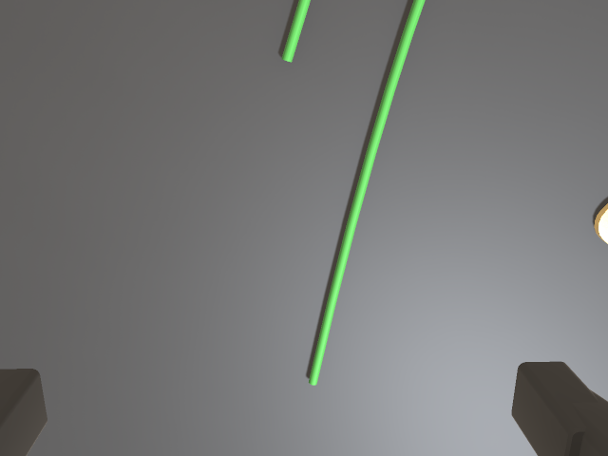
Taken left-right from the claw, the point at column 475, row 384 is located 4 inches right.
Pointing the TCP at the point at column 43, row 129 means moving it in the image up.
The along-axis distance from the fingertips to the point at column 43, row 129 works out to 6 inches.
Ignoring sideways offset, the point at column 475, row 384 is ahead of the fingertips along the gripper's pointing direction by 6 inches.
